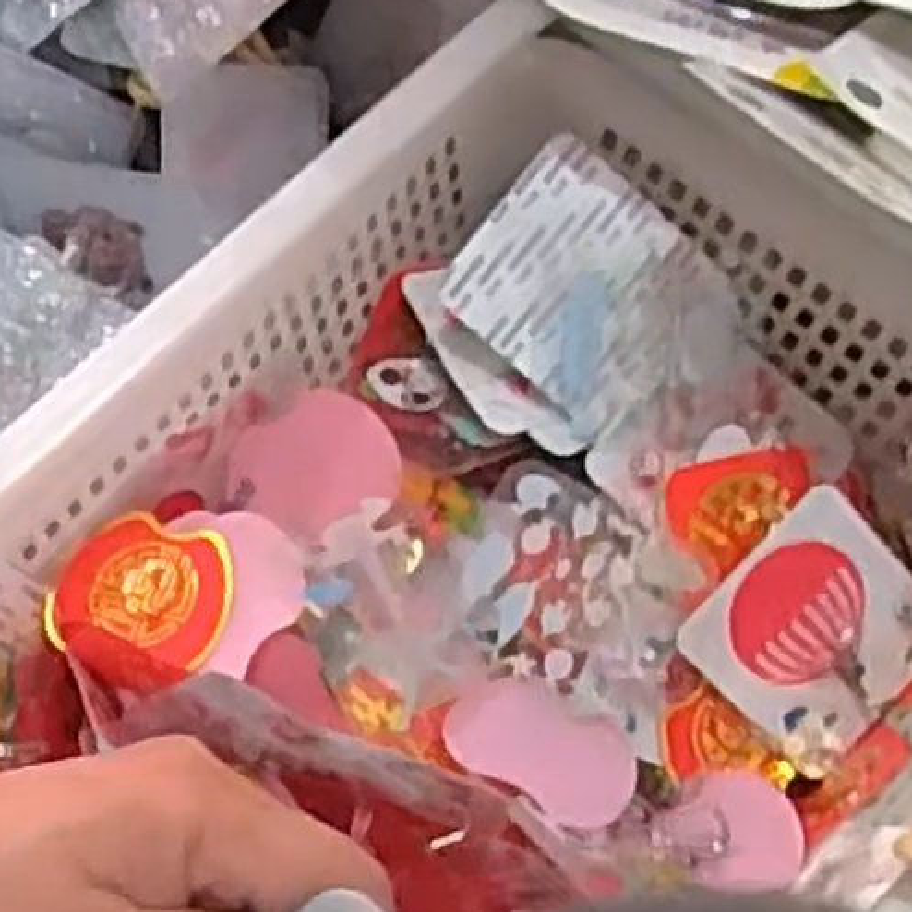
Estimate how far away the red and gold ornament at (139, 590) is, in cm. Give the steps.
Edge pixels: (47, 599), (233, 599)
True size ≈ 6.2 cm
Size in the image = 233 - 47 = 186 px
Focal length ≈ 1450 px
Depth = focal length * true size / size in the image = 1450 * 6.2 / 186 = 48.3 cm
